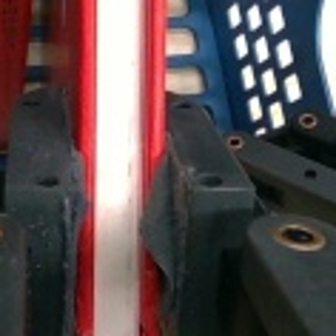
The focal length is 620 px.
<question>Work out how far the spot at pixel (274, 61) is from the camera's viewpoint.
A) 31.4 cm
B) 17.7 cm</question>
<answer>A) 31.4 cm</answer>
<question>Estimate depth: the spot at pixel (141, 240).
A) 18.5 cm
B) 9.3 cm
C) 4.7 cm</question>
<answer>B) 9.3 cm</answer>
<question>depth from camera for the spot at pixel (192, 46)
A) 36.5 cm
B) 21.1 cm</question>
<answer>A) 36.5 cm</answer>
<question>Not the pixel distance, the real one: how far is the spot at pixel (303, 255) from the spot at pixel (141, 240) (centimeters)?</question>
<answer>2.6 cm</answer>
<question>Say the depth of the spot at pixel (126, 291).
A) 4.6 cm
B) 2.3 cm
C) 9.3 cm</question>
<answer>C) 9.3 cm</answer>
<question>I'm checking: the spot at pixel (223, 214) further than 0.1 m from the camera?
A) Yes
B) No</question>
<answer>B) No</answer>
